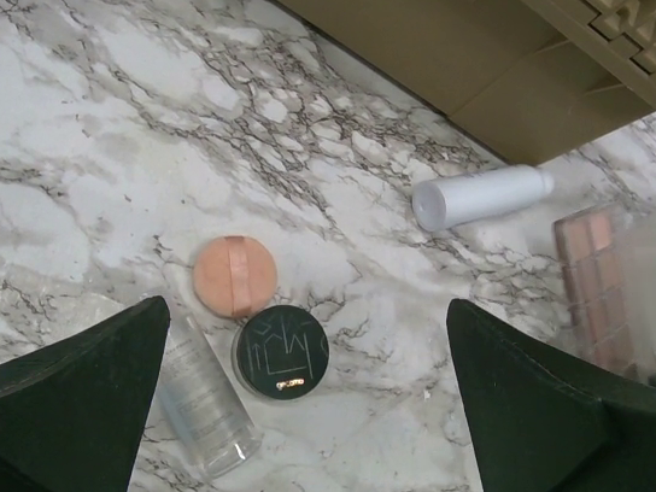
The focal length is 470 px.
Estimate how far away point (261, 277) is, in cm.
33.6
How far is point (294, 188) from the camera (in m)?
0.38
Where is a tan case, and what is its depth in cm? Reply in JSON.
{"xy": [543, 51], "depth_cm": 35.0}
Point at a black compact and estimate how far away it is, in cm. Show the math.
Pixel: (280, 346)
Edges: (233, 352), (328, 352)
Span in pixels = 328 − 233 = 95 px
Real span ≈ 6.4 cm
Distance from the camera = focal length × real span / span in pixels = 470 × 6.4 / 95 = 31.7 cm
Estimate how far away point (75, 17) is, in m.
0.35
